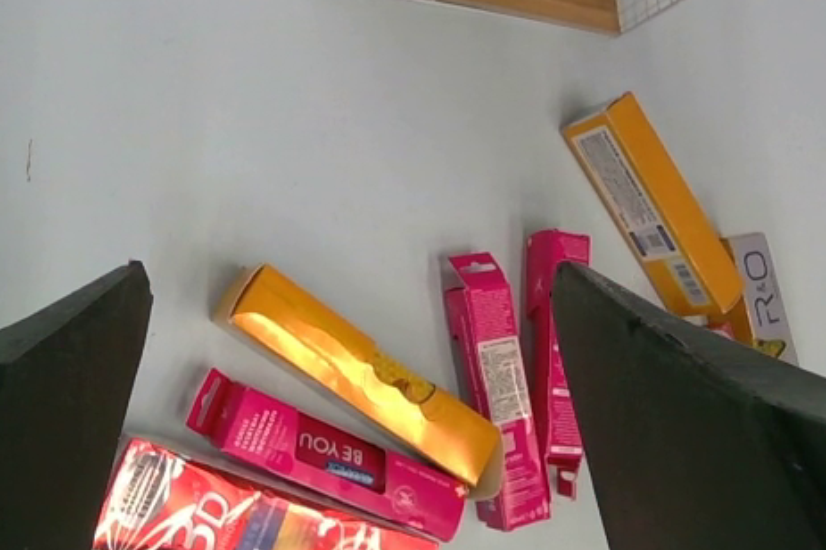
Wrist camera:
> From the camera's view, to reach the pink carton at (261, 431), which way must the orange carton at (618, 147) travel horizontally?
left
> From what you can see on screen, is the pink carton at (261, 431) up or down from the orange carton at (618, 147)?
down
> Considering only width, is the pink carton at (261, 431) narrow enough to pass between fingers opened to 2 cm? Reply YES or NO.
NO
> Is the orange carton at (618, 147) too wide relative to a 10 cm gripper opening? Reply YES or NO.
NO
